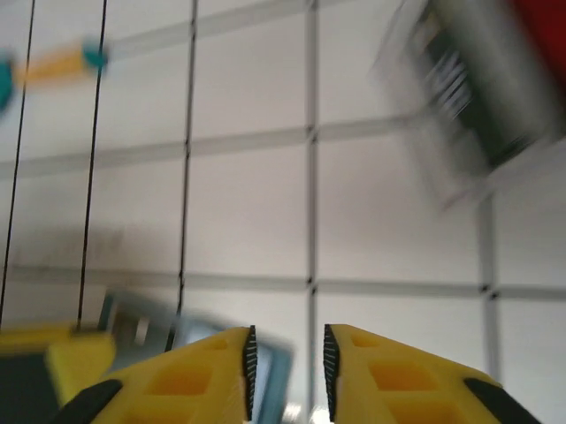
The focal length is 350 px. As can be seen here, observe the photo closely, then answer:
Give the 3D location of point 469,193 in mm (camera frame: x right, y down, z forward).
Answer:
(106, -12, 197)

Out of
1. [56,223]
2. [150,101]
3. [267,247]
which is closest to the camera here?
[267,247]

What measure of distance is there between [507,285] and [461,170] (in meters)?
0.068

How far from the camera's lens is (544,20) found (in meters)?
0.150

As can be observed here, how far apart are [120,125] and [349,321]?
0.796ft

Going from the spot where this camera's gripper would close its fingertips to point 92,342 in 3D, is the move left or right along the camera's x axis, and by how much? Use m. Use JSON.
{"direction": "left", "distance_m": 0.109}

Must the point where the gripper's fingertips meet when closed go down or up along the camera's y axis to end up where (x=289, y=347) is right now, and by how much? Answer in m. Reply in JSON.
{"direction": "down", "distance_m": 0.050}

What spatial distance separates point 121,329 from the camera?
0.266m

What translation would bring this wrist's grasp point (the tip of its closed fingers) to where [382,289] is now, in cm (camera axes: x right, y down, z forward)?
(5.7, 0.9, 11.4)

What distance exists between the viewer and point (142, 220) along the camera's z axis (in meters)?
0.276

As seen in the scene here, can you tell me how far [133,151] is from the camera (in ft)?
0.944

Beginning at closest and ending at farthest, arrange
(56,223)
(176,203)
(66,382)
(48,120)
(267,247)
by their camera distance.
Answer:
(66,382), (267,247), (176,203), (56,223), (48,120)

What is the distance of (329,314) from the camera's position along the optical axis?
0.710 feet

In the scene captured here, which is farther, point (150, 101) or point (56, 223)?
point (56, 223)

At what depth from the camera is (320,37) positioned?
24.0 centimetres

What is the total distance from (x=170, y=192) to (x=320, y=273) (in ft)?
0.436

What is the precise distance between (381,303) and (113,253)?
0.693 ft

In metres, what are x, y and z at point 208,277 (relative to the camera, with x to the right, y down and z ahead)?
(-0.053, 0.044, 0.249)

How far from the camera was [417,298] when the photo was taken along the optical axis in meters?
0.200

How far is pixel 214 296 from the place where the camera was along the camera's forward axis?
24.6 centimetres

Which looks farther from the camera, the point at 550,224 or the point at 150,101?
the point at 150,101

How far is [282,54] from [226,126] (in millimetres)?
65

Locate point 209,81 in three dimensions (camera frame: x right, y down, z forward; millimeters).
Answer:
(-57, -104, 269)

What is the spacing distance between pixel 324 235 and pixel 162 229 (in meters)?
0.127

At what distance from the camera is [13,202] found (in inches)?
13.14

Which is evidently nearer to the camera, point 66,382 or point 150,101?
point 66,382

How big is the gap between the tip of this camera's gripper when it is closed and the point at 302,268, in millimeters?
133
